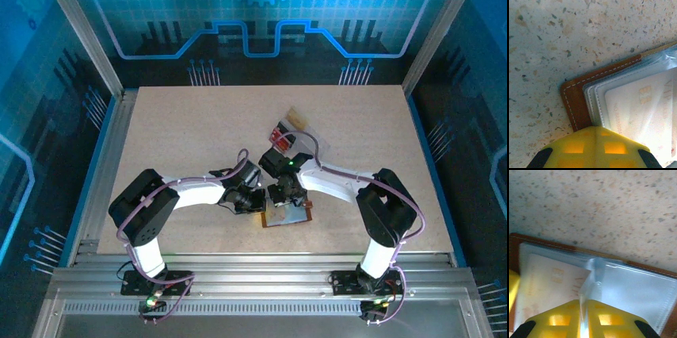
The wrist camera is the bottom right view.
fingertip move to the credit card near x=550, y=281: Left by 3 cm; up by 0 cm; forward by 2 cm.
